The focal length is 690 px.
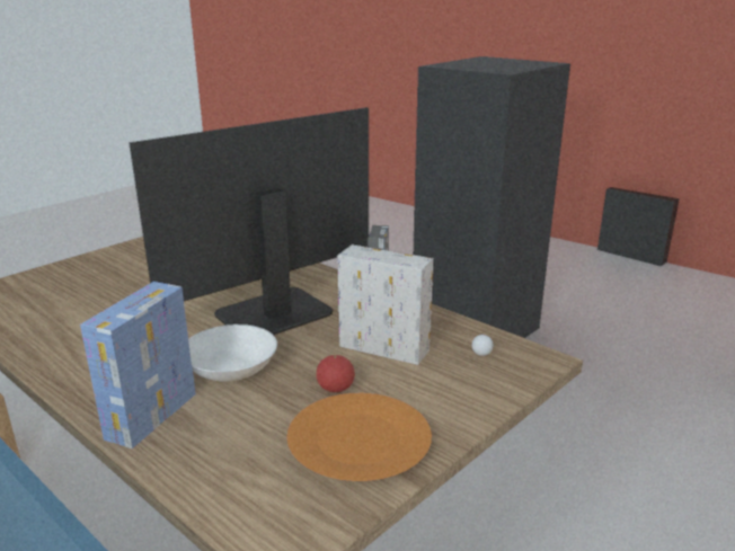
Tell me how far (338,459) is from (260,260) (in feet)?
1.706

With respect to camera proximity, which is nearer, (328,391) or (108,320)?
(108,320)

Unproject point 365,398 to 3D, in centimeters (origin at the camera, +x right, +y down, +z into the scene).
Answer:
(-0.3, 21.0, 117.3)

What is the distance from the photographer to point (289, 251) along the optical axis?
1.461m

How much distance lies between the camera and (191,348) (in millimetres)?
1286

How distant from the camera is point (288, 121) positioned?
1.360 meters

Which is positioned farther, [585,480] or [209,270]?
[585,480]

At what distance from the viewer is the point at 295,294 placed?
1.563 meters

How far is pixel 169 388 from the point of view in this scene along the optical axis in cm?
113.1

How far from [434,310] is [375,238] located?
0.207 m

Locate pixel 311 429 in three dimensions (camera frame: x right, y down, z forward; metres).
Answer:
(-0.090, 0.248, 1.097)

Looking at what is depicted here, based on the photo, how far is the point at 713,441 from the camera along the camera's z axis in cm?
261.6

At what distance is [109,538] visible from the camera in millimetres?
2149

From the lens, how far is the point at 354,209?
60.39 inches

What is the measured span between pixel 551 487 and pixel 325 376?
1.498 metres

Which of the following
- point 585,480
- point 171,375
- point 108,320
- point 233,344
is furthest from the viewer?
point 585,480

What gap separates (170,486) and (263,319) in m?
0.515

